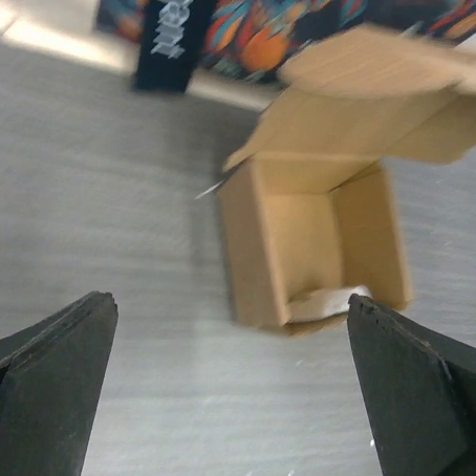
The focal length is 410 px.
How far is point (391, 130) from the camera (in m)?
0.231
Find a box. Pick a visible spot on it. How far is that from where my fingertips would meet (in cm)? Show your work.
Where the fingertips would meet: pixel (230, 304), depth ≈ 14.9 cm
Box: pixel (372, 93), depth ≈ 15.7 cm
Ahead = object depth − fingertip depth = 15.7 − 14.9 = 0.8 cm
Right of the fingertips ≈ 5.4 cm
Down from the fingertips ≈ -8.0 cm
Distance = √(ahead² + right² + down²) = √(0.8² + 5.4² + (-8.0)²) = 9.7 cm
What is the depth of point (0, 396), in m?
0.077
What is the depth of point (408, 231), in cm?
38.6
